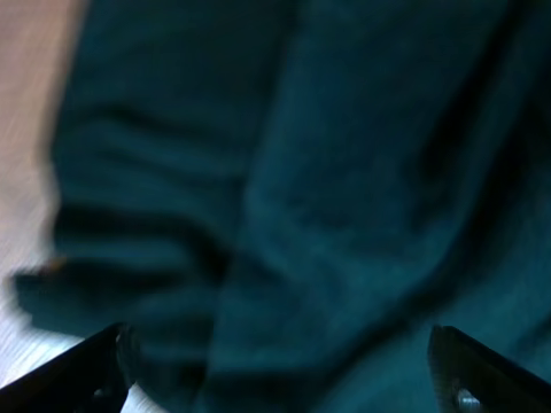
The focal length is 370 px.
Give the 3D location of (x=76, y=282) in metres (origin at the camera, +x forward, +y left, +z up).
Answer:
(0.182, 0.096, -0.037)

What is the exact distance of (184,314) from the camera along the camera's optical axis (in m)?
0.174

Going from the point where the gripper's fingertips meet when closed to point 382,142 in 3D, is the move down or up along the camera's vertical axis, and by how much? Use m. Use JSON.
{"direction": "up", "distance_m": 0.060}

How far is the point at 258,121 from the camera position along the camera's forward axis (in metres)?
0.154

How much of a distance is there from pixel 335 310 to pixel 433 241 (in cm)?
5.1

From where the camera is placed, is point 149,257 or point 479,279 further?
point 149,257

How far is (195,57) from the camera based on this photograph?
155 millimetres

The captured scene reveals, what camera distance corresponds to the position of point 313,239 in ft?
0.519

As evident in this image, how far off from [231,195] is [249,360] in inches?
3.03

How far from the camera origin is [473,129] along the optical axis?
14.3 centimetres

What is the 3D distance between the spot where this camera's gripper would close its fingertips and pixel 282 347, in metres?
0.080

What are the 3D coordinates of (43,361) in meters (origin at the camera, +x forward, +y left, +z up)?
(0.193, 0.120, -0.080)

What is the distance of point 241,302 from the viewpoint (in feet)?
0.556

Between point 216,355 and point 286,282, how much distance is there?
0.160 feet

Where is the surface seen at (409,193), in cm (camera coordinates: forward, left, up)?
(15.2, -5.5, 0.5)

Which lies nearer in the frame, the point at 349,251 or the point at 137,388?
the point at 349,251

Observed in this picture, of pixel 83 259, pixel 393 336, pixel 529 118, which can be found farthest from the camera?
pixel 83 259

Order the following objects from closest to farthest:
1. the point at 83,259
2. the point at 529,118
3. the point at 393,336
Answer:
the point at 529,118
the point at 393,336
the point at 83,259

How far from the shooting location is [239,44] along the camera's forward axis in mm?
151

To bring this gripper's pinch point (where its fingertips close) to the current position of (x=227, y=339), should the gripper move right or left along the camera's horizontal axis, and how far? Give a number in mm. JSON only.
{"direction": "left", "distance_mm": 24}

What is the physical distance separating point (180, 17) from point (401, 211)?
0.397 ft

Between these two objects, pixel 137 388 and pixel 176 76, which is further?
pixel 137 388

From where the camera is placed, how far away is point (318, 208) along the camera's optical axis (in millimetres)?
157

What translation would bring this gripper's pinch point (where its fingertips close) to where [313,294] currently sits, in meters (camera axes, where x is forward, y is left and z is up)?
(0.069, -0.015, -0.004)

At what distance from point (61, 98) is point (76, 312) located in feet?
0.331

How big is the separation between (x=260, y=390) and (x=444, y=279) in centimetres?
9.7

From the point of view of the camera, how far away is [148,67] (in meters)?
0.159
